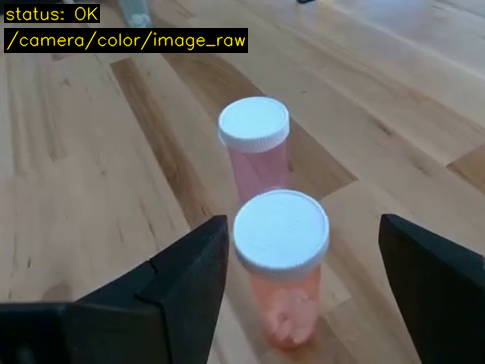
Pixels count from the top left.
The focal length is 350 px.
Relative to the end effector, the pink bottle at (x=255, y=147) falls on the left.
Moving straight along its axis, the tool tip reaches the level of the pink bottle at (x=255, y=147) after 2.5 cm.
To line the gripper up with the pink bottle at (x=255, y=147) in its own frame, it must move 1.8 cm up.
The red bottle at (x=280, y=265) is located 2.4 cm from the end effector's fingertips.
